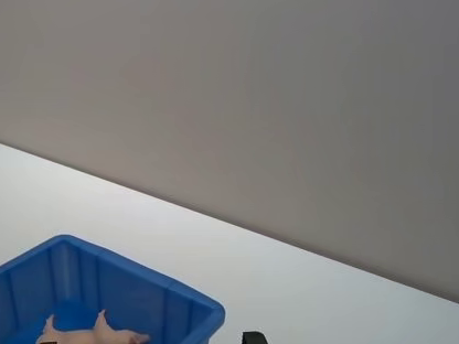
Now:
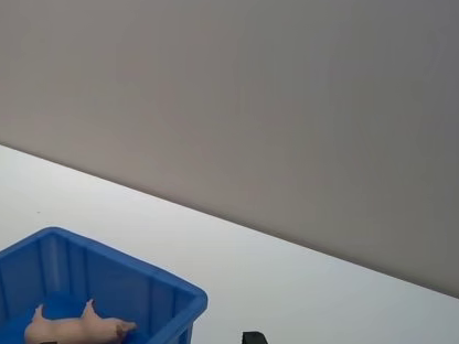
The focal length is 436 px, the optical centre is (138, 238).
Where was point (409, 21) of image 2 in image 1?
[436, 24]
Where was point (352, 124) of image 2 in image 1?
[373, 130]
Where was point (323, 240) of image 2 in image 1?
[340, 249]
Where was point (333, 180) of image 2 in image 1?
[352, 187]
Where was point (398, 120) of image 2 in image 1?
[422, 127]
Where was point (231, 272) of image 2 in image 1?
[245, 282]
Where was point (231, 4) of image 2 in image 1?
[248, 7]
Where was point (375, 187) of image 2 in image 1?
[396, 196]
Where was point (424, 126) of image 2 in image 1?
[449, 133]
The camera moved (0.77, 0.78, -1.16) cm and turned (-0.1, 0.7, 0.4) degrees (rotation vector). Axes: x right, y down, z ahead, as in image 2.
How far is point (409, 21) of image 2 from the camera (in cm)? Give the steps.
Same point in image 1: (436, 24)
Lens distortion: small
Corrected for the turn = (436, 24) rotated by (0.1, -0.7, -0.4) degrees = (427, 23)
Disparity in x = 427 − 409 = 18 px
Pixels from centre = 427 − 138 = 289 px
Depth = (focal length × move right − pixels from centre × move ahead) / disparity = (436 × 0.77 − 289 × (-1.16)) / 18 = (335.72 − (-335.24)) / 18 = 670.96 / 18 = 37.3 cm
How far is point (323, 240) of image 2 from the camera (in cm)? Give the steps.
Same point in image 1: (340, 249)
Lens distortion: small
Corrected for the turn = (340, 249) rotated by (0.1, -0.7, -0.4) degrees = (334, 247)
Disparity in x = 334 − 323 = 11 px
Pixels from centre = 334 − 138 = 196 px
Depth = (focal length × move right − pixels from centre × move ahead) / disparity = (436 × 0.77 − 196 × (-1.16)) / 11 = (335.72 − (-227.36)) / 11 = 563.08 / 11 = 51.2 cm
